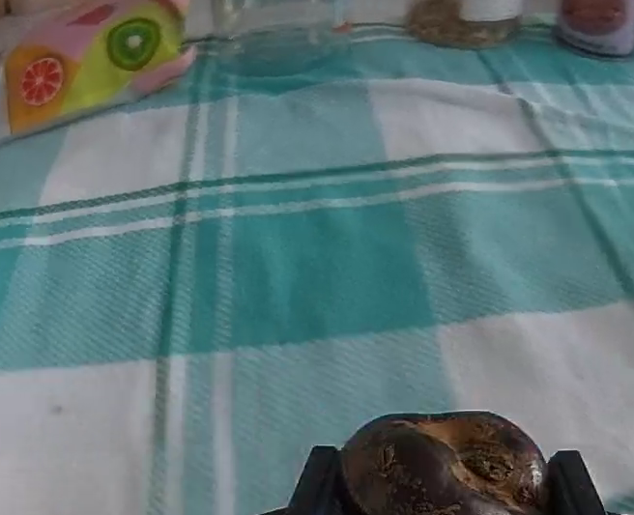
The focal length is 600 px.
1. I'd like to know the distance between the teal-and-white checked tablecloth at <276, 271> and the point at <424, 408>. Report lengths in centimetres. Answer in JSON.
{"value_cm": 8.1}
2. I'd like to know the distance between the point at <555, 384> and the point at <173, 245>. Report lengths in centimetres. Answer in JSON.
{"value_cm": 15.9}
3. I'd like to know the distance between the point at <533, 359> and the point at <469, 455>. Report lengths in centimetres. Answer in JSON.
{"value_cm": 10.1}
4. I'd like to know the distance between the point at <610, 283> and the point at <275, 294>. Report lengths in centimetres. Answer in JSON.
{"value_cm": 12.8}
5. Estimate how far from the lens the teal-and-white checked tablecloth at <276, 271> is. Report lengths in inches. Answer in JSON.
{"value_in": 9.0}
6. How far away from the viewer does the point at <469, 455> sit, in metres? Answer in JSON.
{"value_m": 0.099}
